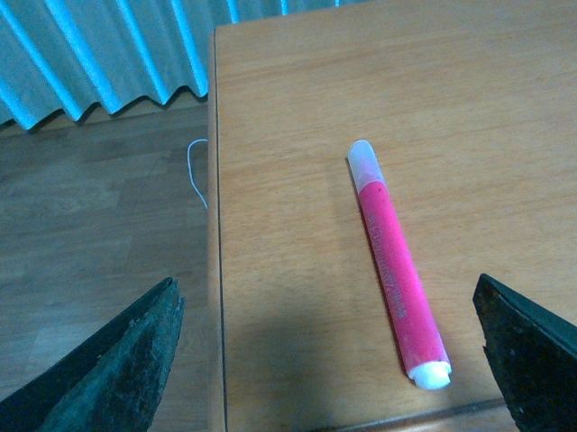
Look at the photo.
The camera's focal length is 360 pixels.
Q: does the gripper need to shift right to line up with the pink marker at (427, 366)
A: yes
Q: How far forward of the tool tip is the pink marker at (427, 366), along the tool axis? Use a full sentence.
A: Along the tool axis, the pink marker at (427, 366) sits beyond the tool tip by 0.007 meters.
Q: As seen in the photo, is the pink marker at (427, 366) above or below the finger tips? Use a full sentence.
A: In the photo, the pink marker at (427, 366) is below the finger tips.
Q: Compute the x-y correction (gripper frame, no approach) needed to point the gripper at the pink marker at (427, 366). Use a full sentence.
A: To center the pink marker at (427, 366) on the tool axis, the gripper moves 0.041 meters to the right and 0.040 meters down.
